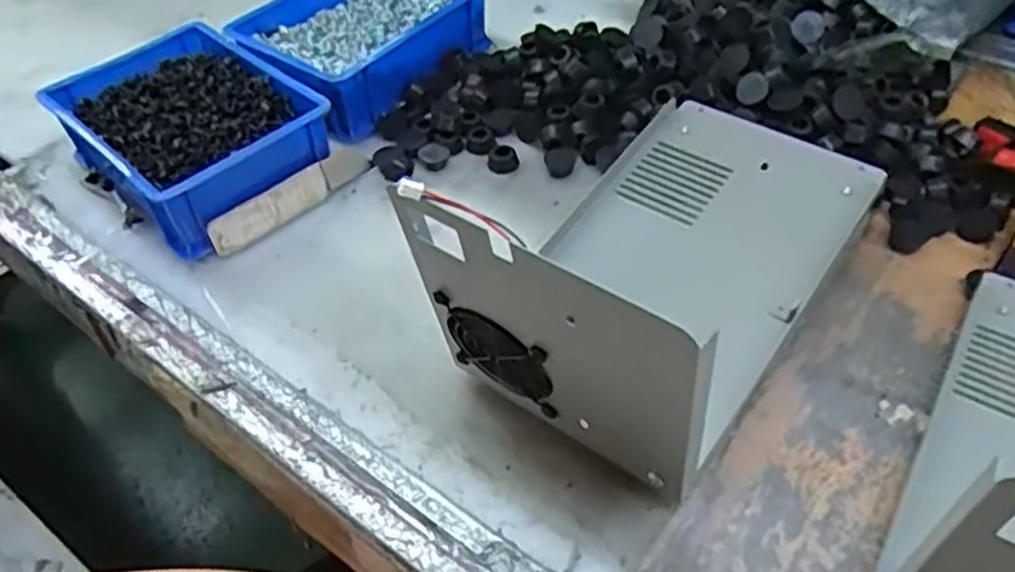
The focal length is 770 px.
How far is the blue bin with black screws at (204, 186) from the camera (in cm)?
60.7
